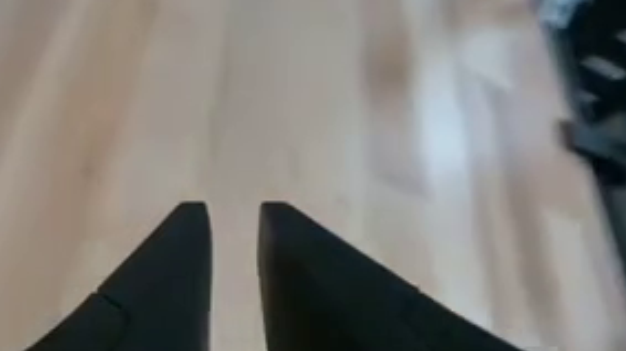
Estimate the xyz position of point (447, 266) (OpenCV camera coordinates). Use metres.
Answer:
(0.068, 0.046, 0.400)

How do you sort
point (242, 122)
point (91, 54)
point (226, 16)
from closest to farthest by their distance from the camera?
point (91, 54)
point (242, 122)
point (226, 16)

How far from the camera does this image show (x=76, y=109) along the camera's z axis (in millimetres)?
319

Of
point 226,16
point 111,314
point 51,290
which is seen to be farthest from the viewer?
point 226,16

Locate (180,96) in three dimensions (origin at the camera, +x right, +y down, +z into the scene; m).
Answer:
(-0.068, -0.041, 0.360)

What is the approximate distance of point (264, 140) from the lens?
37.7 cm

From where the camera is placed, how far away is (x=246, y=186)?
352 mm

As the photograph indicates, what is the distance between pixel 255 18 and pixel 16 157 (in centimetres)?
19.2

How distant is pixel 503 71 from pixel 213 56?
253 millimetres

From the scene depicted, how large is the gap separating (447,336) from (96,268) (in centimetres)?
23.5

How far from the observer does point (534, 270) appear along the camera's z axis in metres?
0.440

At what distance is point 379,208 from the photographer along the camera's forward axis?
397 mm

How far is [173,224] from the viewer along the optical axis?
0.095m

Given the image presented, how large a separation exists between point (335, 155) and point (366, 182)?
0.022 meters

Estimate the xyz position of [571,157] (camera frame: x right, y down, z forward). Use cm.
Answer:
(17.4, -1.4, 53.6)

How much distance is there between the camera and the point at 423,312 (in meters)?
0.075

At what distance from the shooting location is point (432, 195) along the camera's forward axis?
42.8cm

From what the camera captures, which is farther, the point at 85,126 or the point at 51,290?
the point at 85,126

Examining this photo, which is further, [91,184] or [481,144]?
[481,144]

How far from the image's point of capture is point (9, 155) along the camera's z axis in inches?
11.26

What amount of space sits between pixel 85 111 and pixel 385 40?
0.239 m

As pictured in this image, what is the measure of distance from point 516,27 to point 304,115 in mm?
280

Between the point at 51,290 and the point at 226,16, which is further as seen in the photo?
the point at 226,16
